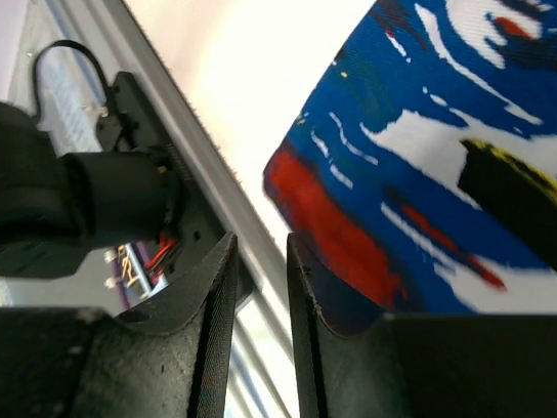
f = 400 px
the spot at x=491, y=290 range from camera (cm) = 12.8
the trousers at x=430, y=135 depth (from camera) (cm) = 13.4
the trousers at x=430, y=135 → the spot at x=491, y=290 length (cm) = 5.3
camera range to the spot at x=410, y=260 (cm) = 14.3
